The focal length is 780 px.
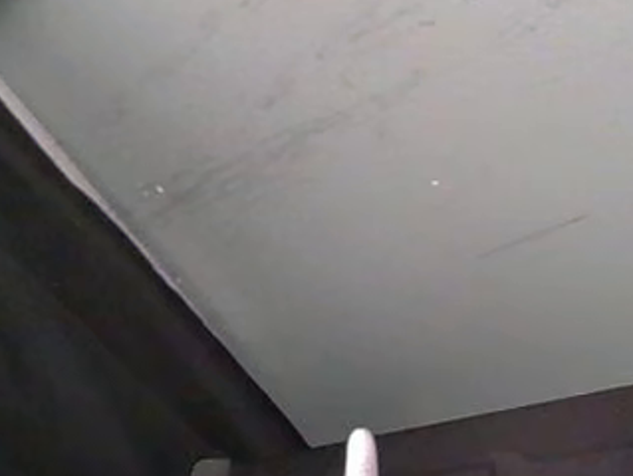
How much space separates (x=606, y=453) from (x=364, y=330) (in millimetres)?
547

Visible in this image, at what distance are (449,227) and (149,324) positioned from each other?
0.413 m

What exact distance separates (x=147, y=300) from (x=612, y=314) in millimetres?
540

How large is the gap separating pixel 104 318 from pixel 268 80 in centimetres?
40.0

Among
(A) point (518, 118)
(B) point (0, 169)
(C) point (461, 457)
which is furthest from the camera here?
(B) point (0, 169)

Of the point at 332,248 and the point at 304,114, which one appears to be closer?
the point at 304,114

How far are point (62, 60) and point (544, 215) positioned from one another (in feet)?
1.818

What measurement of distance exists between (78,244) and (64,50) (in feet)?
0.786

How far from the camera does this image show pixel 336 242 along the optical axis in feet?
2.821

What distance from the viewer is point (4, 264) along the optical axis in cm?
95.3

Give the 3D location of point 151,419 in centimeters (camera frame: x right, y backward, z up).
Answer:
(-21.2, -101.6, -23.3)

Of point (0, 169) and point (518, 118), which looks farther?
point (0, 169)

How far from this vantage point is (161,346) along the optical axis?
99.1 cm

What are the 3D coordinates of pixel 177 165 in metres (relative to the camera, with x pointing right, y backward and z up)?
(-0.160, -0.898, 0.084)

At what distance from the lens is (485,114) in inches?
27.28

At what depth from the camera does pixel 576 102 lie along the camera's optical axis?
2.138 ft

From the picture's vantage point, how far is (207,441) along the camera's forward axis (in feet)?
3.385

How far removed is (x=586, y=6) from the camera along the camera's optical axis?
604 mm

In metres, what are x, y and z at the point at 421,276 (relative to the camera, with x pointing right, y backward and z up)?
(0.111, -0.836, -0.040)

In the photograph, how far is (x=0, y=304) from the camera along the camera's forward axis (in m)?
0.951

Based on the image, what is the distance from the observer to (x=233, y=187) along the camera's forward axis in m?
0.877

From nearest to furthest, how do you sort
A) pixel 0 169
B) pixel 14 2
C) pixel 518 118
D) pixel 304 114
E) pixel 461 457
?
pixel 461 457, pixel 518 118, pixel 304 114, pixel 14 2, pixel 0 169

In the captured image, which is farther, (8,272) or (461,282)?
(8,272)
